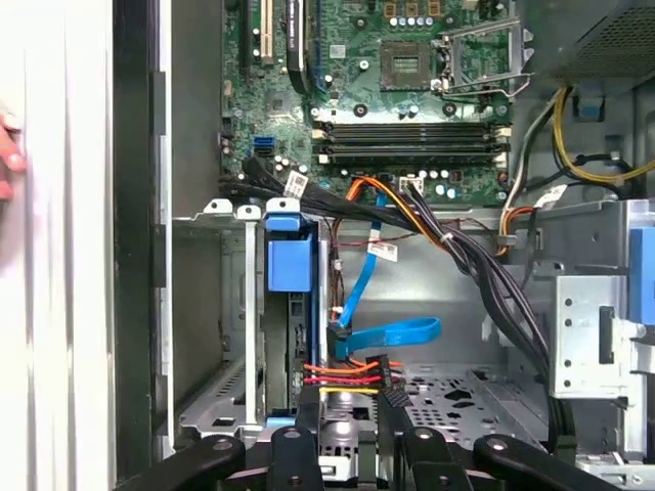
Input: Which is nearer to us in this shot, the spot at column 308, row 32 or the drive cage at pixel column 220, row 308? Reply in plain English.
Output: The spot at column 308, row 32 is closer.
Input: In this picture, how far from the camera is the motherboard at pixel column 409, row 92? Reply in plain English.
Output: Depth: 13.5 inches.
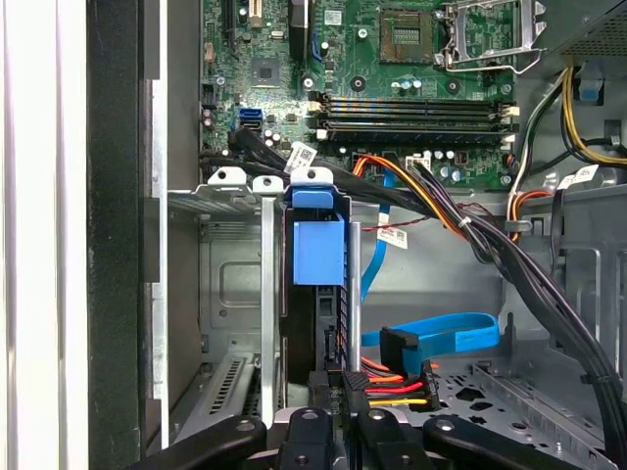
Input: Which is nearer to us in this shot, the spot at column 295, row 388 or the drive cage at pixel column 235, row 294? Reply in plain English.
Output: The spot at column 295, row 388 is closer.
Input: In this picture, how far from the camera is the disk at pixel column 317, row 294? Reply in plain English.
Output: Depth: 6.5 inches.
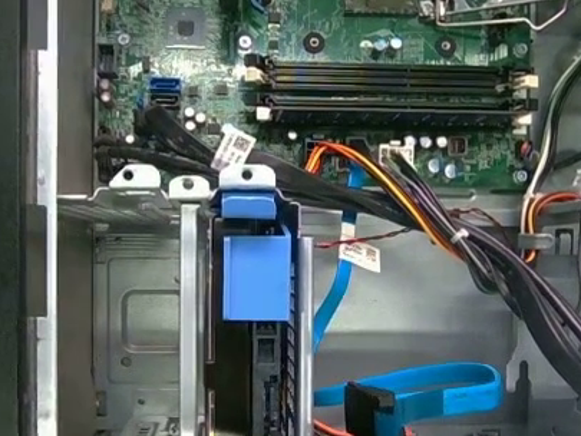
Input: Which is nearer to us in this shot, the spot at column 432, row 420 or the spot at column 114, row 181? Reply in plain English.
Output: The spot at column 114, row 181 is closer.
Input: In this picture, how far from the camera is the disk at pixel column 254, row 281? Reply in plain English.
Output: Depth: 6.9 inches.
